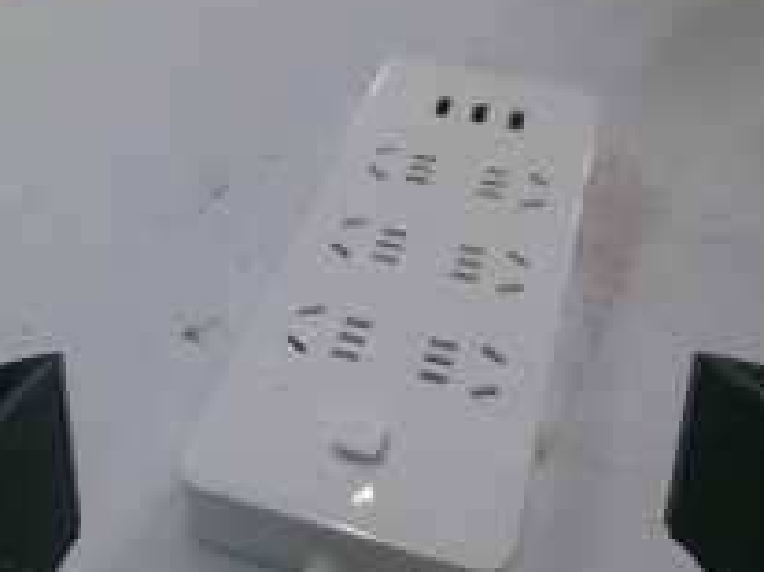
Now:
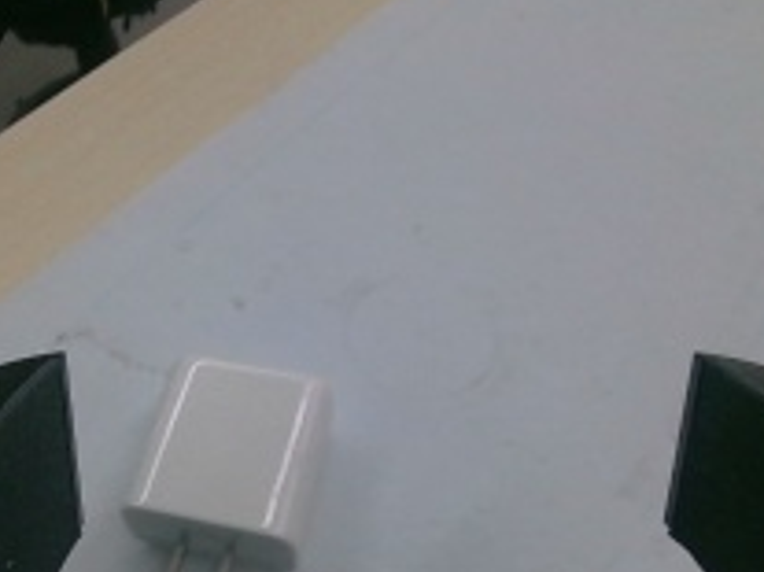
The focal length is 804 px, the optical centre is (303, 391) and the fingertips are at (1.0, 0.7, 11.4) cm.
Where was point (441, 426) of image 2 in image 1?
out of view
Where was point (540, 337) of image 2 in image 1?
[66, 178]
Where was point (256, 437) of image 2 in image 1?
out of view
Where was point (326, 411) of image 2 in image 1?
out of view
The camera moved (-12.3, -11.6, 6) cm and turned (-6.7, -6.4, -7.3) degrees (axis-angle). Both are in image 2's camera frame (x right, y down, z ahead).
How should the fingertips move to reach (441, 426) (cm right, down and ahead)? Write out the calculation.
Match in image 1: out of view, so can't triangulate
Estimated depth ≈ 24.4 cm
Right of the camera = (x - centre x) * depth / focal length = (441 - 303) * 24.4 / 804 = 4.2 cm
Down from the camera = (y - centre y) * depth / focal length = (426 - 391) * 24.4 / 804 = 1.1 cm
From the fingertips = (right, down, depth) - fingertips = (4.2, 1.1, 24.4) - (1.0, 0.7, 11.4) = (3.2, 0.4, 13.0) cm
If I closed now, would that point be between the fingertips? no
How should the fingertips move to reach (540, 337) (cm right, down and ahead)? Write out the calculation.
Match in image 1: (66, 178)
Lens distortion: small
With the camera's turn undone = (66, 178) rotated by (6.7, 6.4, 7.3) degrees = (188, 57)
Parallax in x = 188 - 540 = -352 px
Pixels from centre = 188 - 303 = -115 px
Depth = (focal length * move right - pixels from centre * move ahead) / parallax = (804 * (-12.3) - (-115) * 6) / (-352) = (-9889.2 - (-690)) / (-352) = -9199.2 / (-352) = 26.1 cm
Right of the camera = (x - centre x) * depth / focal length = (540 - 303) * 26.1 / 804 = 7.7 cm
Down from the camera = (y - centre y) * depth / focal length = (337 - 391) * 26.1 / 804 = -1.8 cm
From the fingertips = (right, down, depth) - fingertips = (7.7, -1.8, 26.1) - (1.0, 0.7, 11.4) = (6.7, -2.5, 14.7) cm
If I closed now, would that point be between the fingertips? no
